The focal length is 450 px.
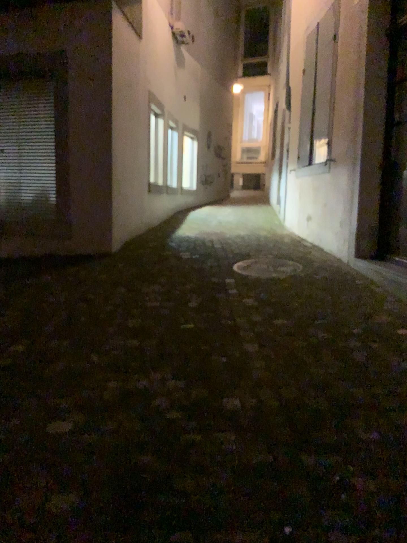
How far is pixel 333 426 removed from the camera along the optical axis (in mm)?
1962

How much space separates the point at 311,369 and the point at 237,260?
243 cm

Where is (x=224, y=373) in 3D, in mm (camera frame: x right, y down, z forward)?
(118, 579, 2443)

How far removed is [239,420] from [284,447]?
0.25m

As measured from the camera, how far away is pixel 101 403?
2135 mm

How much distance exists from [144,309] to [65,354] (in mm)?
857

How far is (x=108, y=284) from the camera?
160 inches

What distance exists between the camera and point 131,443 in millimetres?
1849

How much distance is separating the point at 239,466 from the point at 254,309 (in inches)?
68.0

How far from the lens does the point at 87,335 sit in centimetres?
295

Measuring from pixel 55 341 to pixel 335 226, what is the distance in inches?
130

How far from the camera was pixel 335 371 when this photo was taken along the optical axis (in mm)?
2445

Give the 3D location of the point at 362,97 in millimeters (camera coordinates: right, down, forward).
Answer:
(1550, -1628, 4410)

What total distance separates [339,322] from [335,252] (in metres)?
1.99

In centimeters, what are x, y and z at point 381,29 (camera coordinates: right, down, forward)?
(165, -218, 420)

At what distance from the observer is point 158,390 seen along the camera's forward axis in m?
2.26

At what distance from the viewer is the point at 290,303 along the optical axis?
351cm

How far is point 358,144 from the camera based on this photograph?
14.7 ft
